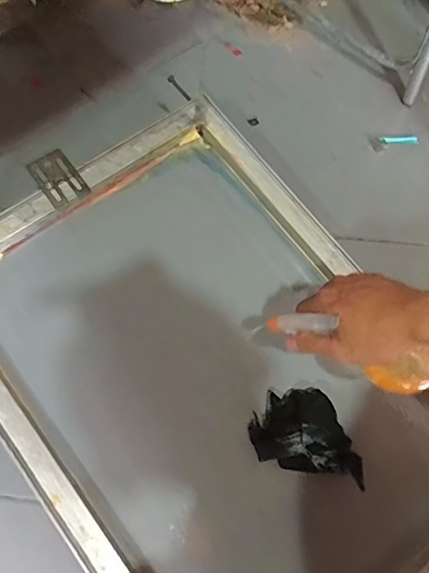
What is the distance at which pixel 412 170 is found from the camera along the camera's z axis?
778 mm

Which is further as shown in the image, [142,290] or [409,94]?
[409,94]

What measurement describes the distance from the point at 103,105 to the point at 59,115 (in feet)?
0.250

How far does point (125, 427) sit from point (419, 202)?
22.05 inches

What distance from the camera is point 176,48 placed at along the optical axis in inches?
34.29

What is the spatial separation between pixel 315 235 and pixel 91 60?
0.519 metres

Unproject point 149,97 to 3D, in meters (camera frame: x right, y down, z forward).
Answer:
(-0.113, -0.327, 0.836)

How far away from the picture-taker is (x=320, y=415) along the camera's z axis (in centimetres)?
55.3

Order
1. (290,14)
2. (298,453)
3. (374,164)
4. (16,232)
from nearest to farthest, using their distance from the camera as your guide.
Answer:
(298,453) < (16,232) < (374,164) < (290,14)

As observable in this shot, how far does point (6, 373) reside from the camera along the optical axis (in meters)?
0.576

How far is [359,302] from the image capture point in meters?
0.417

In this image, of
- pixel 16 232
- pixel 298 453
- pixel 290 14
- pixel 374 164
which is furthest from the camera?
pixel 290 14

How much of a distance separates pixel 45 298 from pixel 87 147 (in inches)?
12.75

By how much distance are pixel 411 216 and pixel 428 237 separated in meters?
0.044

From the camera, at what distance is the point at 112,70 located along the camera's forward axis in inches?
33.18

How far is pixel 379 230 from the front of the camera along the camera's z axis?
0.738 m

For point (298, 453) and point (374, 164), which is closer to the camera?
point (298, 453)

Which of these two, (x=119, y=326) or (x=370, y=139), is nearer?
(x=119, y=326)

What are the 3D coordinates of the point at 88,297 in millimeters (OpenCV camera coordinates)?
(-167, 15, 636)

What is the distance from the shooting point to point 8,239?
24.12 inches

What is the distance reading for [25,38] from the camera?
2.775 feet

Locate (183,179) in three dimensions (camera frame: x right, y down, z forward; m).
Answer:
(-0.043, -0.148, 0.667)

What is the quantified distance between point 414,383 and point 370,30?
735 mm
